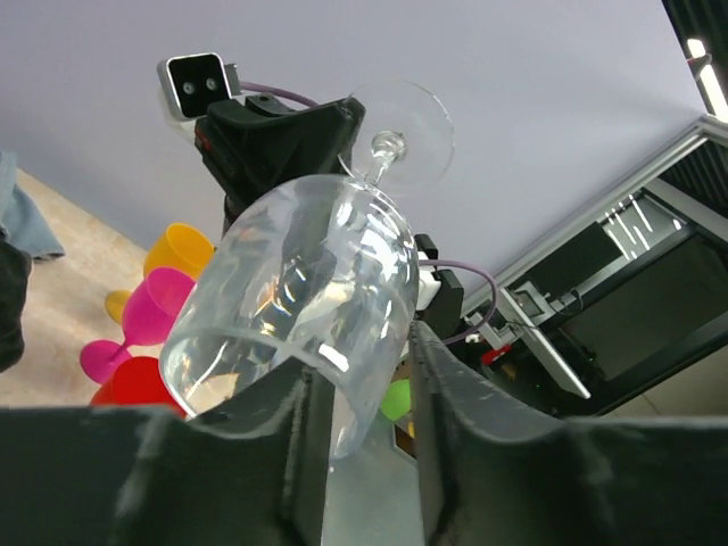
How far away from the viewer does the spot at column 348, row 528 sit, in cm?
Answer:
Roughly 76.0 cm
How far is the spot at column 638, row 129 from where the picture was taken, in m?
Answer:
Roughly 0.863 m
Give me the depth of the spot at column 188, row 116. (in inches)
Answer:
Roughly 12.7 in
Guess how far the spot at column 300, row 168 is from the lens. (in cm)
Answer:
Roughly 27.3 cm
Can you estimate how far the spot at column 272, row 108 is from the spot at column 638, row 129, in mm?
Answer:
Roughly 832 mm
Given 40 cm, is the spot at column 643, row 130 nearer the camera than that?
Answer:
No
